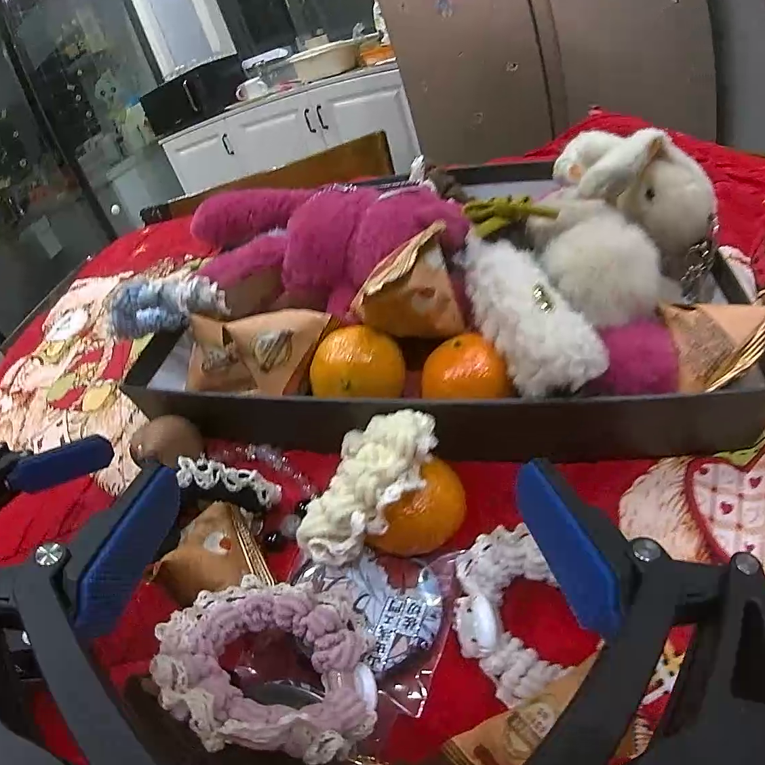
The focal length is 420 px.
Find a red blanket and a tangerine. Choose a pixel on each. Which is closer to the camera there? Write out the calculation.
Red blanket: pixel (41, 404), depth ≈ 29.3 cm
Tangerine: pixel (358, 361), depth ≈ 16.2 cm
Compare the depths: 16.2 < 29.3
Closer: tangerine
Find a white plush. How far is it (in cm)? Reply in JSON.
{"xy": [550, 349], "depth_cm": 11.8}
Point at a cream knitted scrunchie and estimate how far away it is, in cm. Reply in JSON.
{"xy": [384, 456], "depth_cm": 11.3}
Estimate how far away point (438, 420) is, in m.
0.14
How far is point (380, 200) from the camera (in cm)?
21.5
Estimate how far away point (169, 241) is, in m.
0.47
